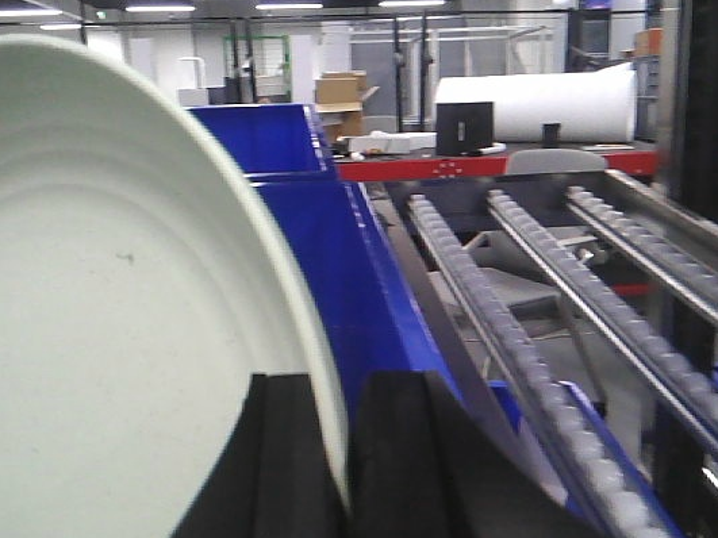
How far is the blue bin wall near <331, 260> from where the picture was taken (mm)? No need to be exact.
about 757 mm
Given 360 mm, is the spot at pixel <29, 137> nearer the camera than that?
yes
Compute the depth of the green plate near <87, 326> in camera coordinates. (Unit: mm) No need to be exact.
about 183 mm
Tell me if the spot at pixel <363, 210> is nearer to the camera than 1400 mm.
yes
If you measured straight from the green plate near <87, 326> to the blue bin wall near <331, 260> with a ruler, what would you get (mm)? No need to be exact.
about 577 mm
